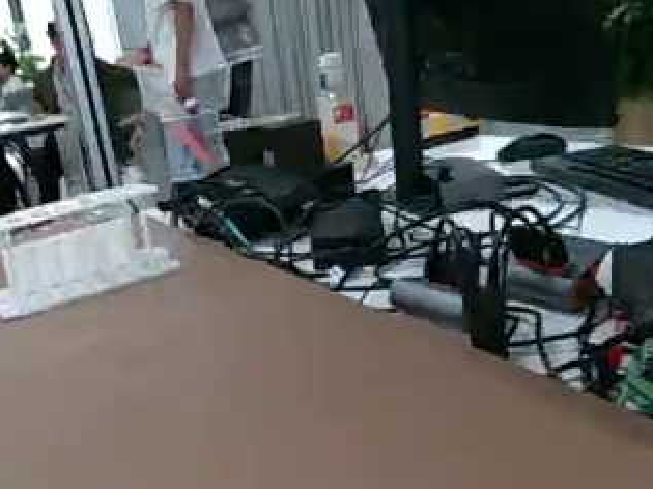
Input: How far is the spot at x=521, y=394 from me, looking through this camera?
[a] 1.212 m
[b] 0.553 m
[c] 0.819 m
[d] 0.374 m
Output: b
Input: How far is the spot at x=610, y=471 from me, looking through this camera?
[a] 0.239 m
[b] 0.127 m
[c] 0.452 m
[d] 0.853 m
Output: c
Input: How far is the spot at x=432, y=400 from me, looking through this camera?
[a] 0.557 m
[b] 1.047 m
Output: a
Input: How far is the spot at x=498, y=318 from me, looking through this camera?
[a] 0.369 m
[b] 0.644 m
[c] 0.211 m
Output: b
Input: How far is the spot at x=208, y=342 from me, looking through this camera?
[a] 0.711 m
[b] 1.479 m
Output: a
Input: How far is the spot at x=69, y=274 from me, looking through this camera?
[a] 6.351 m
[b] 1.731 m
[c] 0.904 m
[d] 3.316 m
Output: c
